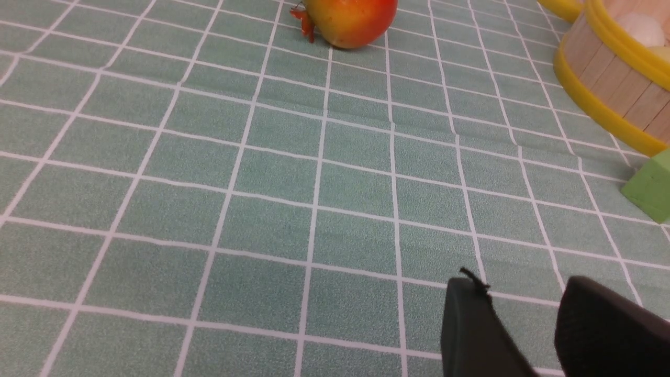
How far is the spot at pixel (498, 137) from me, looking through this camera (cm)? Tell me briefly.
Seen from the camera, the spot at pixel (498, 137) lies at a depth of 36.0cm.

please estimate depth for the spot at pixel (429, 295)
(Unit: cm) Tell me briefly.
Measured from the camera, the spot at pixel (429, 295) is 25.0cm away.

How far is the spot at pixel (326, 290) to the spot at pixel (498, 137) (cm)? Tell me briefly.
Between the spot at pixel (326, 290) and the spot at pixel (498, 137), the distance is 19.9cm.

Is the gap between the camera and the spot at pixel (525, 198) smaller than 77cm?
yes

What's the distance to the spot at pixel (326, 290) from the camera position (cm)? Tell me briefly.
The spot at pixel (326, 290) is at a depth of 23.8cm.

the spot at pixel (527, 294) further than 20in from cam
no

